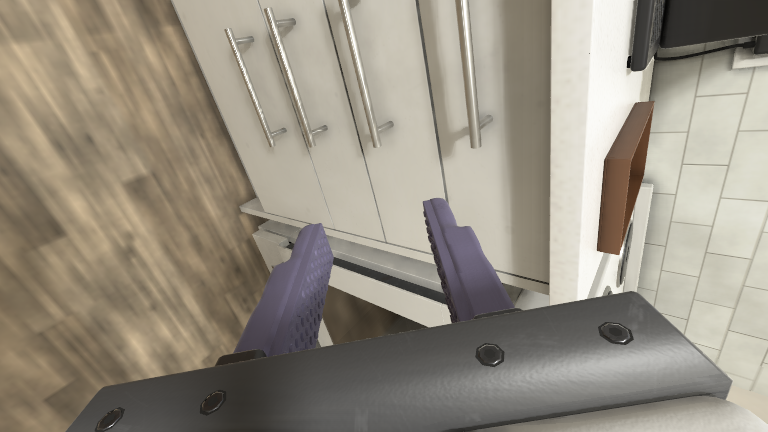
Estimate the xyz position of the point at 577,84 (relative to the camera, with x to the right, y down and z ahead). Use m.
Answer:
(0.160, -0.109, 0.272)

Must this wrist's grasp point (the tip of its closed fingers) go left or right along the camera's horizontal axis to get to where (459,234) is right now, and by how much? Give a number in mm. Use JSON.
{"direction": "right", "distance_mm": 30}

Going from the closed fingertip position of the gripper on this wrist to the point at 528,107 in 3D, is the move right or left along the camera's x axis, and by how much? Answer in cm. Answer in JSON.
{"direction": "right", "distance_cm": 15.4}

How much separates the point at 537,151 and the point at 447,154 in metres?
0.113

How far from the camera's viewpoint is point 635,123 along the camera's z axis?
44.5 cm

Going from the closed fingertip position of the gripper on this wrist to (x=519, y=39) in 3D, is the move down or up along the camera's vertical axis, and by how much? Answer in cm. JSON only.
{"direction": "up", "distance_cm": 17.8}

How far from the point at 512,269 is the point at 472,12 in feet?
1.050

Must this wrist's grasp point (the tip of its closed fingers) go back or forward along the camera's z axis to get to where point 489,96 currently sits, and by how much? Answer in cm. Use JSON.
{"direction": "forward", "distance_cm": 21.0}

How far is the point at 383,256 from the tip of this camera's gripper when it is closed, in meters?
0.566

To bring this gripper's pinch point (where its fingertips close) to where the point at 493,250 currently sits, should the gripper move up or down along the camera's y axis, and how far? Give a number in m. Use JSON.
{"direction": "down", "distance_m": 0.042}

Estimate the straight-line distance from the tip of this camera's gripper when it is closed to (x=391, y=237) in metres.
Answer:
0.443

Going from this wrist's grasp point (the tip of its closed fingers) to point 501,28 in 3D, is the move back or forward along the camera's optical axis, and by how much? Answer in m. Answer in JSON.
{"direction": "forward", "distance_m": 0.170}

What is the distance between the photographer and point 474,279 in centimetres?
9.2

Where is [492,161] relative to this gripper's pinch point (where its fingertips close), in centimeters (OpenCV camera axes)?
(13.5, -7.3, 24.5)

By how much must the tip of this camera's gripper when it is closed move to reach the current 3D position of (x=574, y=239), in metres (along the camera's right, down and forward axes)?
(0.200, 0.018, 0.186)

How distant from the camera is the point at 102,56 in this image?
2.346 feet

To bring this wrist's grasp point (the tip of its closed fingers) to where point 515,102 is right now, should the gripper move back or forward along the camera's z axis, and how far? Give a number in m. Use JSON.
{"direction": "forward", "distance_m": 0.196}

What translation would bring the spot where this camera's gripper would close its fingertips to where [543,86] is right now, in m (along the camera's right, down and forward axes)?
(0.161, -0.135, 0.172)

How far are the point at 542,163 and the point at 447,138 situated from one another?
4.66 inches

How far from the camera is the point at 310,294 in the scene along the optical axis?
0.380ft
